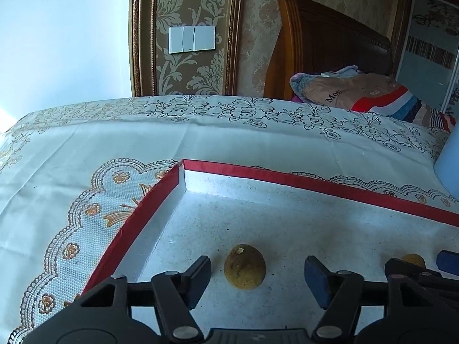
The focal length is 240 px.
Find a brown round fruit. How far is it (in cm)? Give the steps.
Location: (245, 267)
Edge pixels: (245, 244), (245, 289)
Apparent size = 289 - 244 = 45 px
Real size ~ 3.1 cm
Distance = focal length * real size / apparent size = 240 * 3.1 / 45 = 16.5 cm
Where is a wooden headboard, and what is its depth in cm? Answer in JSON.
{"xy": [318, 40], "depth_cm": 98.8}
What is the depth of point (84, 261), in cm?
15.5
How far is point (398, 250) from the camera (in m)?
0.198
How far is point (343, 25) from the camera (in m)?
1.127
